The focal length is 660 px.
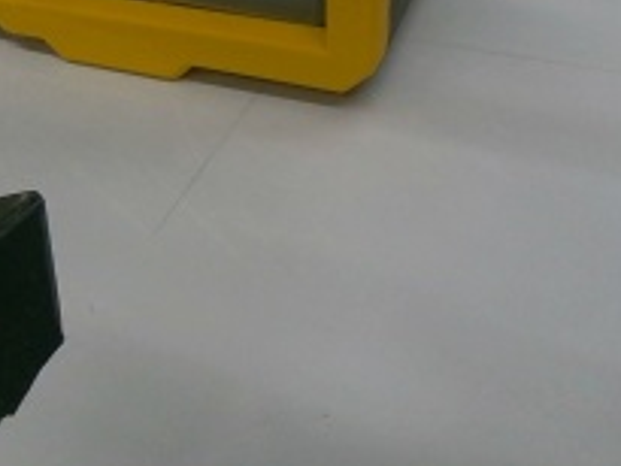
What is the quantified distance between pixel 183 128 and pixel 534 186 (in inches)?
4.76

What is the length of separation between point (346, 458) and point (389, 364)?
26 mm

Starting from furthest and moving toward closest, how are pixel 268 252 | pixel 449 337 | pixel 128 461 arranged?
pixel 268 252 > pixel 449 337 > pixel 128 461

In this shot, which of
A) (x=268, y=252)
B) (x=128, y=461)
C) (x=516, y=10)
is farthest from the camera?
(x=516, y=10)

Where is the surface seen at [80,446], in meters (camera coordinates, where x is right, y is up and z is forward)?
(-0.051, -0.047, 0.150)

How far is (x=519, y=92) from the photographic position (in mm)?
244

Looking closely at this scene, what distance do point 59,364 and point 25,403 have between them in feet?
0.04

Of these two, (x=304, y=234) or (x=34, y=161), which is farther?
(x=34, y=161)

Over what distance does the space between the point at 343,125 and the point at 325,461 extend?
122 mm

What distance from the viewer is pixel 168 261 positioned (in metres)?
0.19

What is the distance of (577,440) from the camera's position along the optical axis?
0.486 feet

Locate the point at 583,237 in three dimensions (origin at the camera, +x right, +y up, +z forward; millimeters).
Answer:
(80, -1, 191)

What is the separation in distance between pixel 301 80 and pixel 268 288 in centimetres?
8.4

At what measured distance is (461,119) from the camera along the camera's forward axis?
0.764 ft

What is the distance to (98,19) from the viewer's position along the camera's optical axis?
241 mm

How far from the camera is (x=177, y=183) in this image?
8.34 inches

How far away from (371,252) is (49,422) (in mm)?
93

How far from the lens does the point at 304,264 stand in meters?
0.19

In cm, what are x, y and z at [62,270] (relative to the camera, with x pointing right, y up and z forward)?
(-7.0, -1.0, 18.7)

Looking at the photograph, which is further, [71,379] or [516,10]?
[516,10]

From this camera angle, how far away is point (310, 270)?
18.5 cm

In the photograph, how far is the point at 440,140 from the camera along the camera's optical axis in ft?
0.73

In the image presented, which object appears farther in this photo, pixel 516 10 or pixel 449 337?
pixel 516 10
